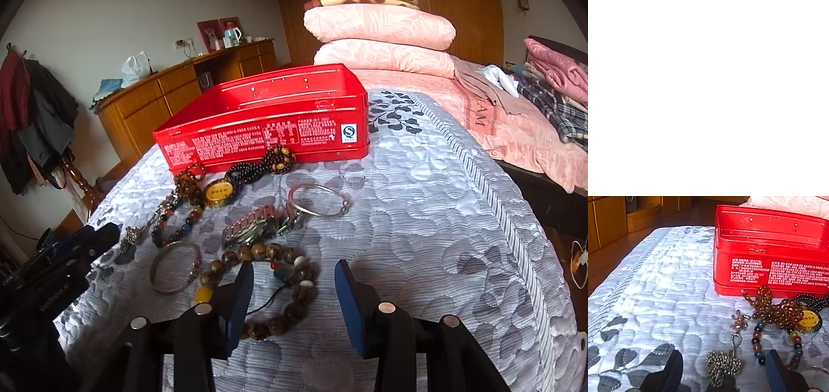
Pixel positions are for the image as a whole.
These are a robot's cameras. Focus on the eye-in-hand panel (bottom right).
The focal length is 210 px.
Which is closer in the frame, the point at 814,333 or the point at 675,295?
the point at 814,333

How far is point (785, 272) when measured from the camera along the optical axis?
221mm

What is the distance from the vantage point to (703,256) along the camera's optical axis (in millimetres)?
337

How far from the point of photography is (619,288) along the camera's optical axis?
0.252 meters

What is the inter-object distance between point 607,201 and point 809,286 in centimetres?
173.0

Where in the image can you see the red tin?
[794, 260]

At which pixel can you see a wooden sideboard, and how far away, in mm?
(596, 210), 1367 mm

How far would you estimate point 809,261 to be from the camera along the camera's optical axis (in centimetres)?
21.1

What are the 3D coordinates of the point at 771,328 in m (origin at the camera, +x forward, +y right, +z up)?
(0.198, 0.063, -0.034)

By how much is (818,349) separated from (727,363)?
94 mm

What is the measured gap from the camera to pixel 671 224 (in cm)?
221.3

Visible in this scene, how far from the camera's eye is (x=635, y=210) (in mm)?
1853

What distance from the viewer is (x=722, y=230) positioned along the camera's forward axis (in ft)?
1.357

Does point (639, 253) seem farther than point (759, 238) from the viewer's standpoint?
No

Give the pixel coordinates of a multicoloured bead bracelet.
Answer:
(756,340)

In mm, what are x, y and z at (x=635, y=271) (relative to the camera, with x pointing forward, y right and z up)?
(288, -107, 33)

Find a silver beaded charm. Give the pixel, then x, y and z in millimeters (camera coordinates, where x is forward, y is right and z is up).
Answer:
[725,364], at (153, 13, -54)

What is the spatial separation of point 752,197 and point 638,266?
90.0 centimetres

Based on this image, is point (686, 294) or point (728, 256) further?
point (686, 294)

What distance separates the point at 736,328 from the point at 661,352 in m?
0.076

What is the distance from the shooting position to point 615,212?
1.573 m
